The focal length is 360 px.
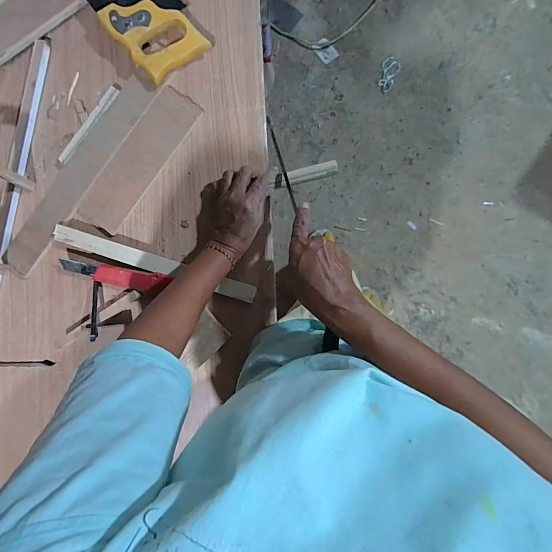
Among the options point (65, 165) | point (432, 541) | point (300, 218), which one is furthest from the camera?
point (65, 165)

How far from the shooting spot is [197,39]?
464 mm

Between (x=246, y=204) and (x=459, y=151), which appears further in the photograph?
(x=459, y=151)

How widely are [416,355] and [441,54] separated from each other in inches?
48.61

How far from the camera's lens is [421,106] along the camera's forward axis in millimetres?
1202

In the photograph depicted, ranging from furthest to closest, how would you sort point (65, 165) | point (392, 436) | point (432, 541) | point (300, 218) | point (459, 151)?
point (459, 151), point (65, 165), point (300, 218), point (392, 436), point (432, 541)

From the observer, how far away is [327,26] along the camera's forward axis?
1196mm

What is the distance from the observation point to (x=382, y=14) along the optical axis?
46.82 inches

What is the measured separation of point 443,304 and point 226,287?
943 millimetres

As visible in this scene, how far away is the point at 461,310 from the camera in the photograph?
1221mm

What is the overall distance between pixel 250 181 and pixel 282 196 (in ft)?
2.46

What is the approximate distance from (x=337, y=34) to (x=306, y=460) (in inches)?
53.85

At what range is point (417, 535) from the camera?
207mm

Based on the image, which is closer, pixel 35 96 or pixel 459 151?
pixel 35 96

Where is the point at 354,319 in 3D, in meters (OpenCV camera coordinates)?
(0.070, 0.038, 0.348)

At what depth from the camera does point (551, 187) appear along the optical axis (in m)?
1.21

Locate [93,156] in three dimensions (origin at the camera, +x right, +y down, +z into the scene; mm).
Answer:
(-271, -178, 484)

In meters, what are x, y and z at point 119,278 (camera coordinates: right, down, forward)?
(-0.226, 0.003, 0.484)

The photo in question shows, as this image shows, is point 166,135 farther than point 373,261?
No

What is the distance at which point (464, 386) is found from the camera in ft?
1.06

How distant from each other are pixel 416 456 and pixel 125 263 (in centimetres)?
40.5

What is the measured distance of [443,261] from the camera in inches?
47.98

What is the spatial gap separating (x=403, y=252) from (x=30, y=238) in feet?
3.50
